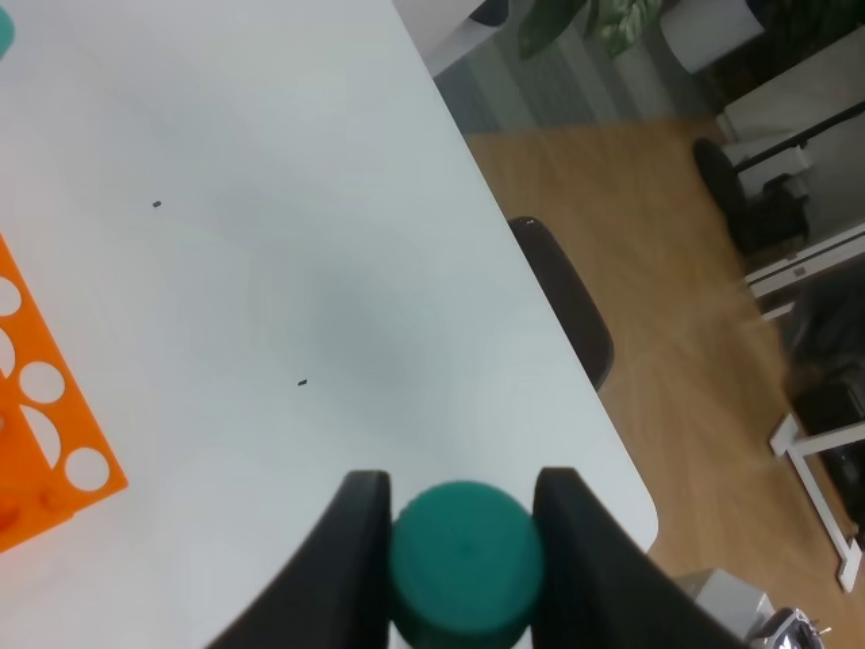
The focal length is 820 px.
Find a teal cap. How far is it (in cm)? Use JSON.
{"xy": [466, 553], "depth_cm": 10.4}
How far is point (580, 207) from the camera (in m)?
2.68
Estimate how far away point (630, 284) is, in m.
2.72
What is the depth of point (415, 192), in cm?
58.5
